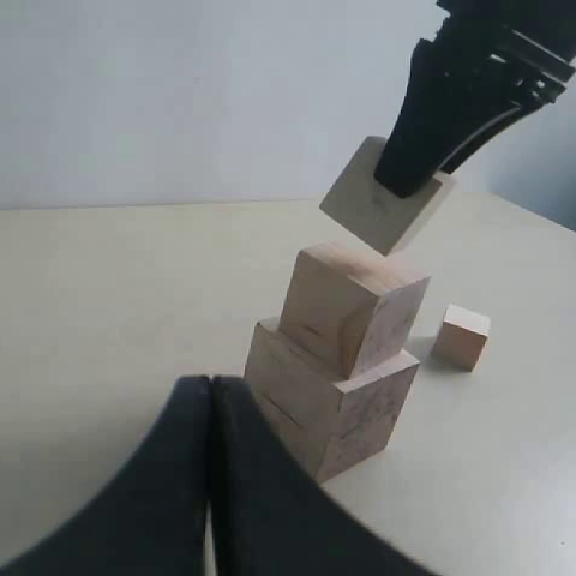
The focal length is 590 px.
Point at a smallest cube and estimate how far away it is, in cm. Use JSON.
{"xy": [465, 333], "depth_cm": 52.2}
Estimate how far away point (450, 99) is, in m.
0.29
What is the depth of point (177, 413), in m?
0.10
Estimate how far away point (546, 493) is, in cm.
40.9
